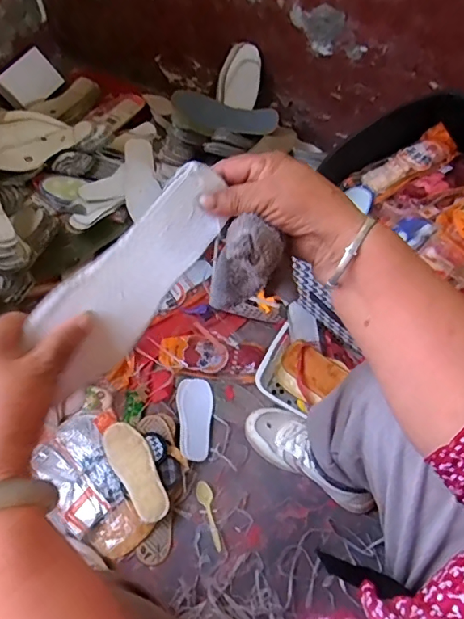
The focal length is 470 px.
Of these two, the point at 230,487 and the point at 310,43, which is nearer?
the point at 230,487

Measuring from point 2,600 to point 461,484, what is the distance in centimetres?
29.4

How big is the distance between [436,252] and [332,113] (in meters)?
0.59

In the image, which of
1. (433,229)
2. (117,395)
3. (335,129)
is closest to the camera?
(433,229)

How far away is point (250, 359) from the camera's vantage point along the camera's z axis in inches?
35.43

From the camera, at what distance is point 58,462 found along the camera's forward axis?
77.2 cm

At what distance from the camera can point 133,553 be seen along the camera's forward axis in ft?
2.42

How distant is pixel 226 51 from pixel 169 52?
175 millimetres

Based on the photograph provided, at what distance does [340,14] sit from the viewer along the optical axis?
0.97 m

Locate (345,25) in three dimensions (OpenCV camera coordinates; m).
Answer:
(0.236, -0.591, 0.987)

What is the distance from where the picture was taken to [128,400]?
85.1cm

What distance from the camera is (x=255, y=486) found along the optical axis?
799 mm

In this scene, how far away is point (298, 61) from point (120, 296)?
951 millimetres

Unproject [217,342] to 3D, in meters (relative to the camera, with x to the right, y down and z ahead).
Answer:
(-0.029, 0.063, 0.914)

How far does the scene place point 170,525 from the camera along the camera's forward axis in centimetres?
76.5

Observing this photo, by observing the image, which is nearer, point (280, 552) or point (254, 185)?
point (254, 185)

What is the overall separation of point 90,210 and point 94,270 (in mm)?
601

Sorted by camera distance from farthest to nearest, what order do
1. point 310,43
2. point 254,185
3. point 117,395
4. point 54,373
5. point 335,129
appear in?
point 335,129 > point 310,43 > point 117,395 > point 254,185 > point 54,373

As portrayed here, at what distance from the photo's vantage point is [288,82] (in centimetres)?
114.0

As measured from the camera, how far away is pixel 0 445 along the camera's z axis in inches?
10.70

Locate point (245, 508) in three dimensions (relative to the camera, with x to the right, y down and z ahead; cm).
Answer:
(2.2, 32.8, 78.0)

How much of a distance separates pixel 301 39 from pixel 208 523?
1001 millimetres

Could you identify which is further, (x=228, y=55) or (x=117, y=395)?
(x=228, y=55)
